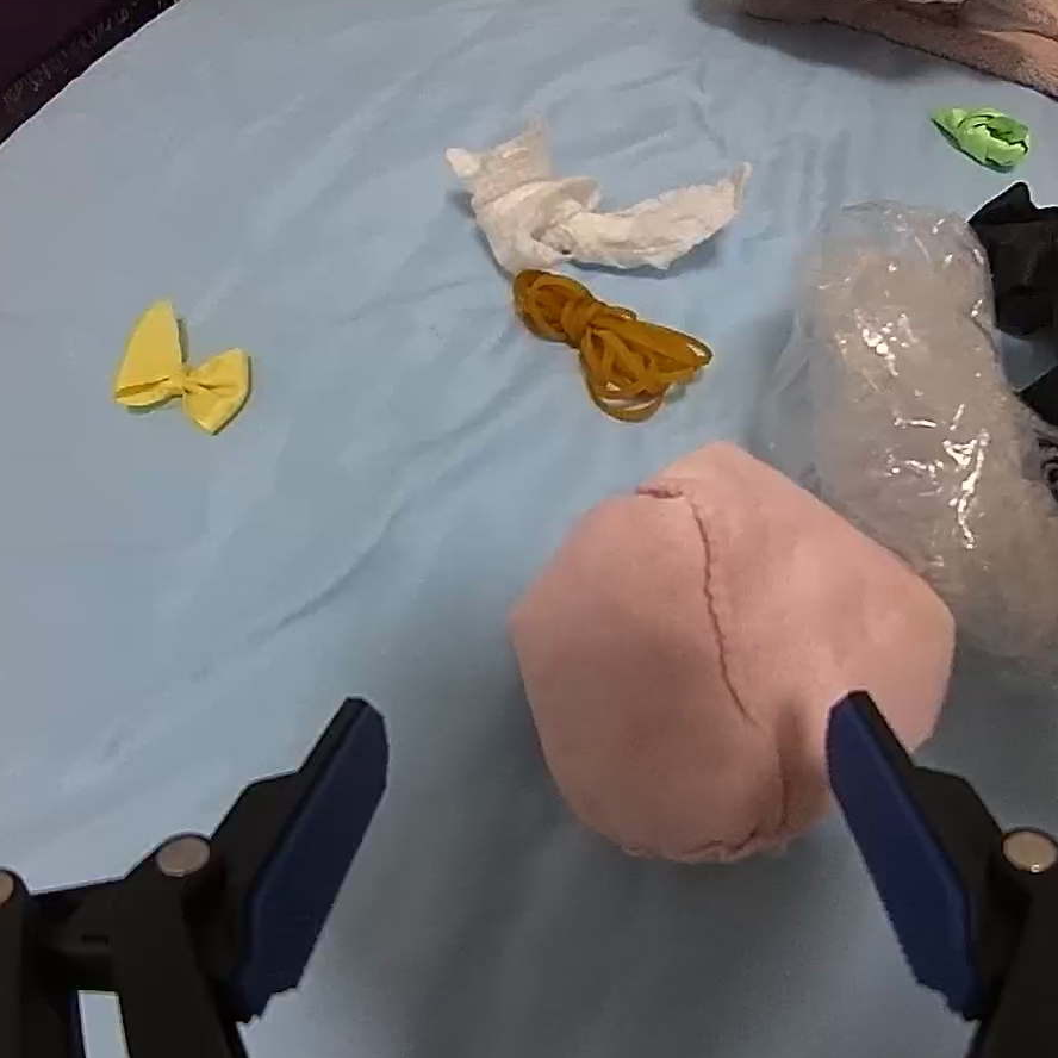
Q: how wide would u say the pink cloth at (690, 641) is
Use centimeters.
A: About 9.3 cm.
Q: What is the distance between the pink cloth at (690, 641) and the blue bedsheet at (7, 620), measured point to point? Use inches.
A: About 9.6 in.
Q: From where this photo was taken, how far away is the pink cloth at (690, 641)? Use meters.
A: About 0.144 m.
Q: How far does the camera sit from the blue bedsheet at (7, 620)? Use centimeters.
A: About 20.1 cm.
